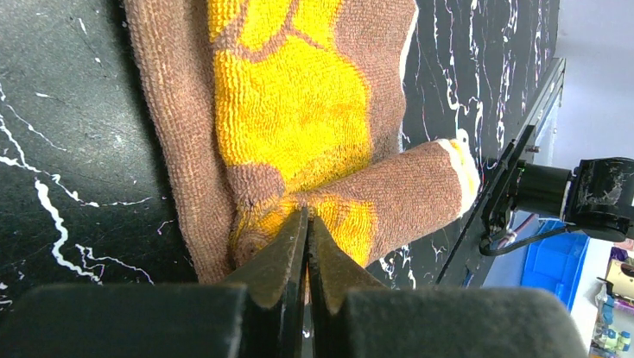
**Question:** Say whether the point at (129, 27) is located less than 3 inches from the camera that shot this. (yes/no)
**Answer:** No.

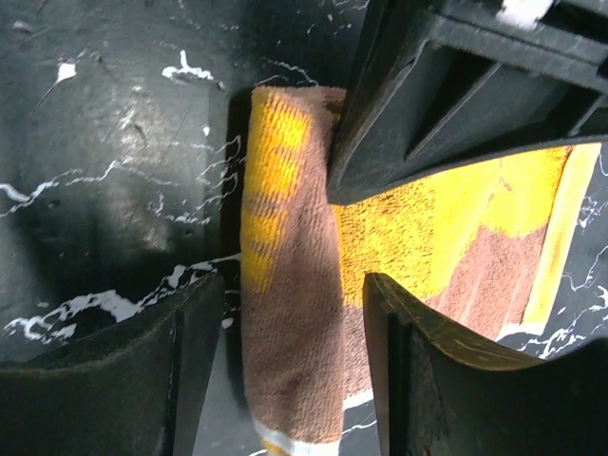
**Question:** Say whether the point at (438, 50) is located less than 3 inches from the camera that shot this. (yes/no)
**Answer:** No.

